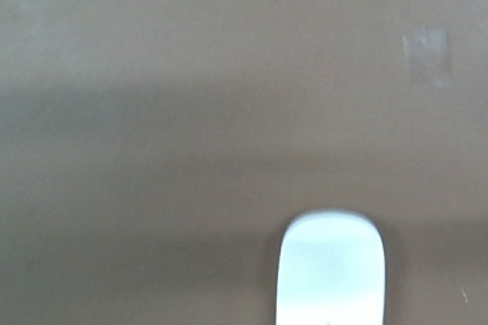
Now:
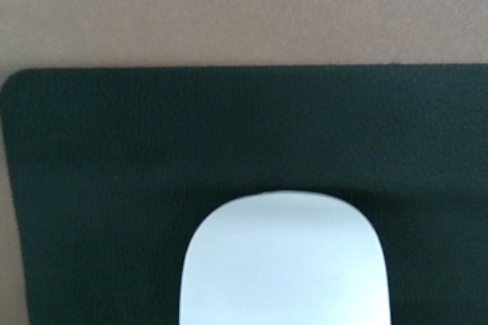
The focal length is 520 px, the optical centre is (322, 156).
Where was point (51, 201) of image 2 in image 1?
out of view
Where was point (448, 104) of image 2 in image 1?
out of view
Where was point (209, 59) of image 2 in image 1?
out of view
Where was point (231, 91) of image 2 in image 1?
out of view
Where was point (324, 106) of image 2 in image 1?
out of view
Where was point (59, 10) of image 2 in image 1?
out of view
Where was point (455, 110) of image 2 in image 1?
out of view
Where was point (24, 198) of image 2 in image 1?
out of view
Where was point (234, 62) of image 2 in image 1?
out of view
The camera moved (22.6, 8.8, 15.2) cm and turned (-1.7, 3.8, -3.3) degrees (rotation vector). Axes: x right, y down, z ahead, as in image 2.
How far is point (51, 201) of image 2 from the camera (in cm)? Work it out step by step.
In image 1: out of view, so can't triangulate
Estimated depth: about 16.1 cm
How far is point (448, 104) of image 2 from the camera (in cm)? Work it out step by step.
In image 1: out of view, so can't triangulate
Estimated depth: about 15.8 cm
